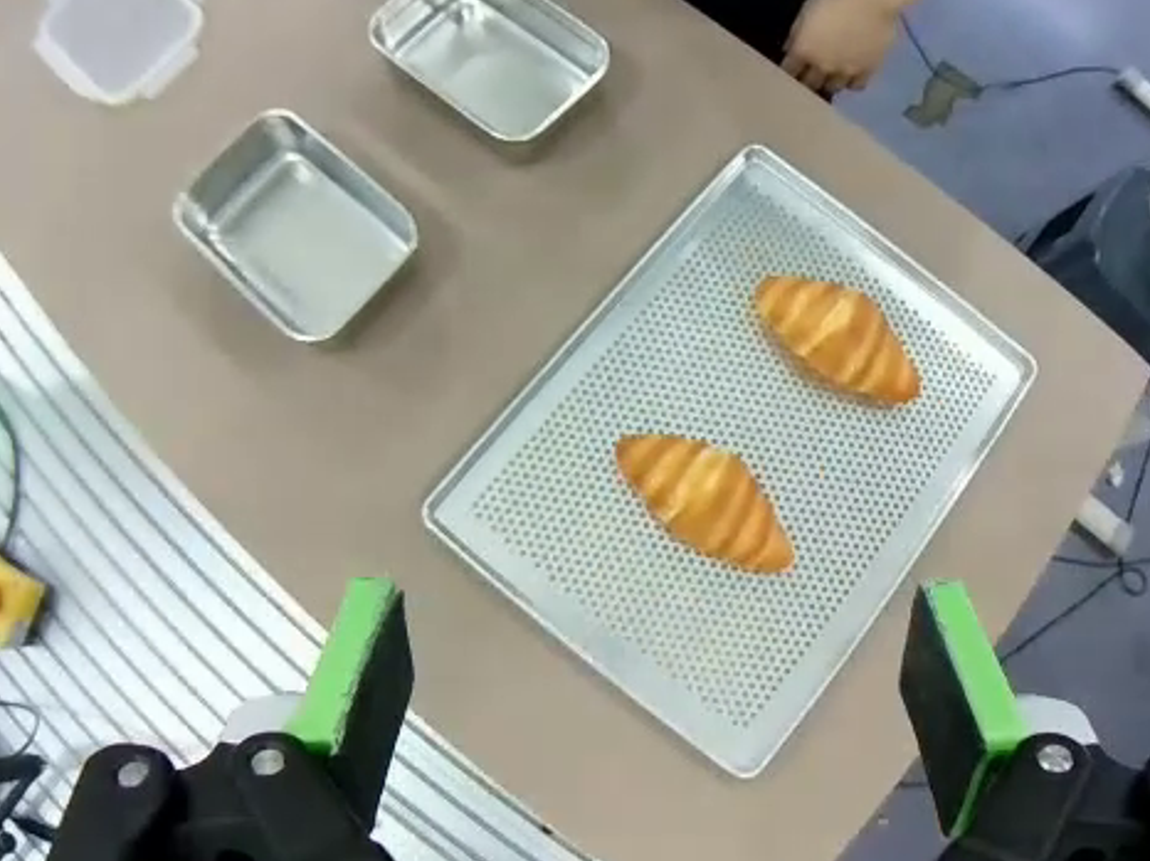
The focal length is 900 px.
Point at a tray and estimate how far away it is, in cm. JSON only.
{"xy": [724, 652], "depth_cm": 61.8}
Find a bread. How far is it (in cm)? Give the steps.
Position in the image: (697, 487)
Edge pixels: (643, 434), (779, 570)
Size in pixels = √((779 − 643)² + (570 − 434)²) = 192 px
Actual size ≈ 13.7 cm
Distance from the camera = focal length × actual size ÷ size in pixels = 900 × 13.7 ÷ 192 = 64.2 cm
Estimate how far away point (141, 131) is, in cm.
70.0
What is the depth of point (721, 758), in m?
0.587
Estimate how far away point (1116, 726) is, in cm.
145.1
